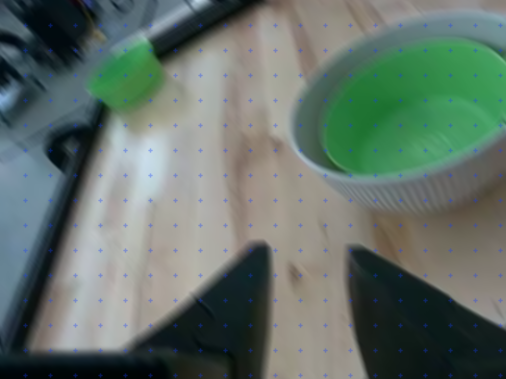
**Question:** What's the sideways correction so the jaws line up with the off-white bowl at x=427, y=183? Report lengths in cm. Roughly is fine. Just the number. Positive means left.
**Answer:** -8

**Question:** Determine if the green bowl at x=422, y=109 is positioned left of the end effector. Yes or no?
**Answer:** No

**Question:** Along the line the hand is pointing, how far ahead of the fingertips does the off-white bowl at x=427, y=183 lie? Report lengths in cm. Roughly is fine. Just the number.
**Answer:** 13

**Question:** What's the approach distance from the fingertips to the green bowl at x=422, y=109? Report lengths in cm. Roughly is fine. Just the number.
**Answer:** 23

